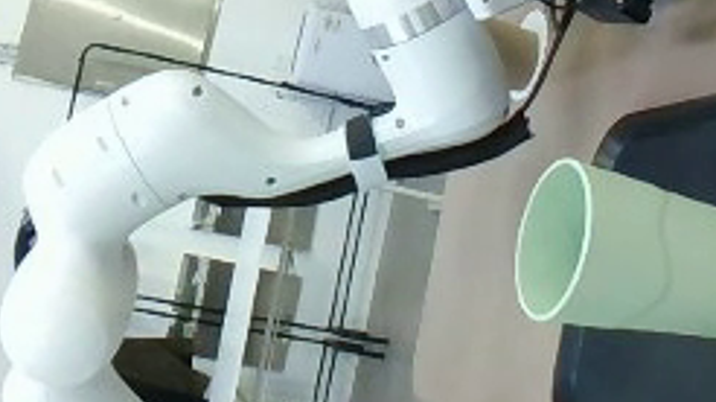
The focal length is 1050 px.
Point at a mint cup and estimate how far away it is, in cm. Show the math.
Location: (618, 254)
Endpoints: (648, 330), (688, 199)
Size in pixels = √((688 − 648)² + (330 − 199)²) = 137 px
Actual size ≈ 7.2 cm
Distance = focal length × actual size / size in pixels = 1050 × 7.2 / 137 = 55.2 cm
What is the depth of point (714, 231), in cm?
54.2
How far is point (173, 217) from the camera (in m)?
4.207
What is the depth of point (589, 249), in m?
0.503
